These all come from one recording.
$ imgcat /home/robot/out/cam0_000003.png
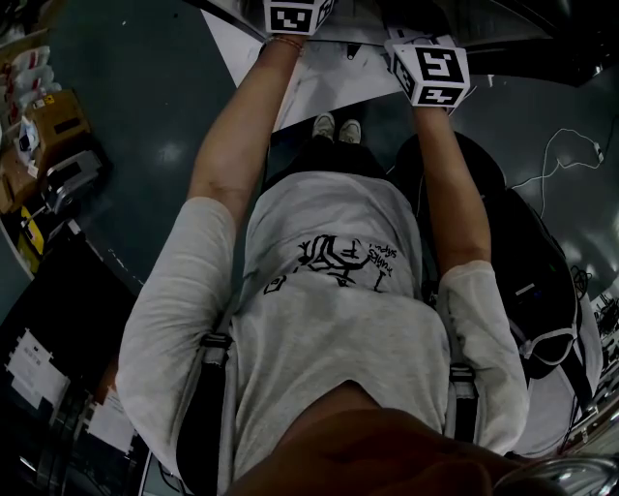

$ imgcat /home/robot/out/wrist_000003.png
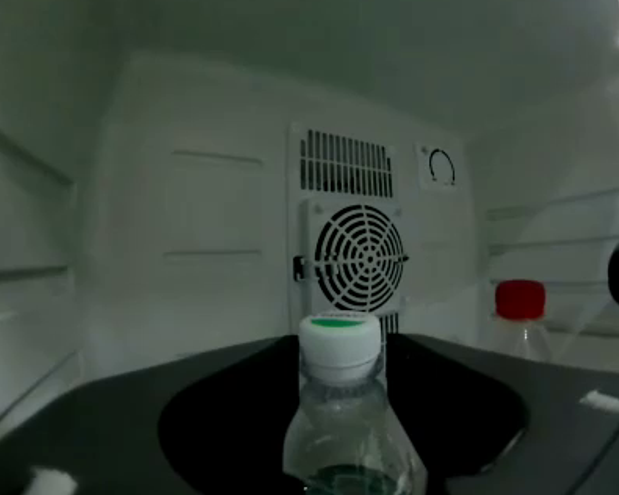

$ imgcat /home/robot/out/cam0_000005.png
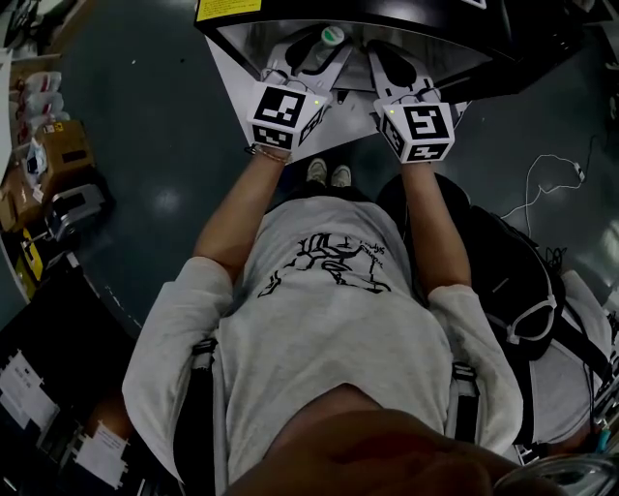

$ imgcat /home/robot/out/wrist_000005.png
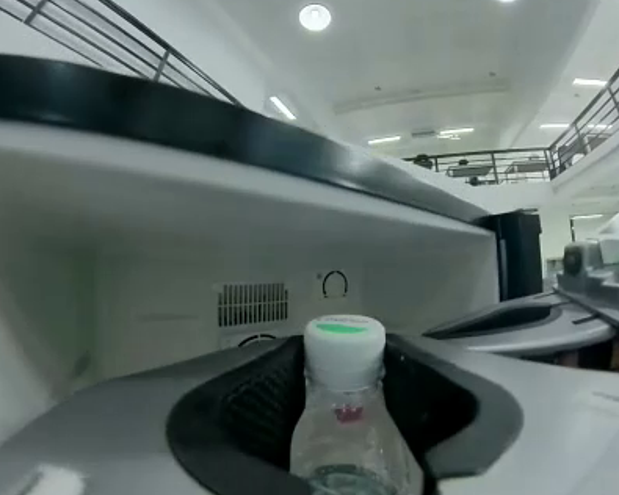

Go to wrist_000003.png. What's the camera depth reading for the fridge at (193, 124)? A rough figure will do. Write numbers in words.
Sixteen centimetres
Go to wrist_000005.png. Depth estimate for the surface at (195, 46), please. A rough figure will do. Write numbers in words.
Three hundred four centimetres
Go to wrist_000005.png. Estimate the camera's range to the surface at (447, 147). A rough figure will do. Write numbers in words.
Seven hundred forty-six centimetres
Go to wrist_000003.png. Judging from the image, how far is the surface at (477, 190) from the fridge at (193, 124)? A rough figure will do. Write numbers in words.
Twenty-seven centimetres
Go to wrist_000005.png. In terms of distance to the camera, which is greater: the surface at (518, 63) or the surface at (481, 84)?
The surface at (481, 84)
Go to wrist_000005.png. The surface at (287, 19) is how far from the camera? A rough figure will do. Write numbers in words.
Three hundred sixty-seven centimetres
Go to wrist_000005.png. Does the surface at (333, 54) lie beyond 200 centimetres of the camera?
Yes
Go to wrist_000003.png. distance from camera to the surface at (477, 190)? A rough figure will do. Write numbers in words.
Twenty-one centimetres
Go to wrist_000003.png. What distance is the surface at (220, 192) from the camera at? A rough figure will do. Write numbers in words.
Seventeen centimetres
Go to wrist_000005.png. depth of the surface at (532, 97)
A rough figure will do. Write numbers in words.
Four hundred thirty centimetres
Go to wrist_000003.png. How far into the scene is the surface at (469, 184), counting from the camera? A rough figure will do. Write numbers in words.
Twenty-two centimetres
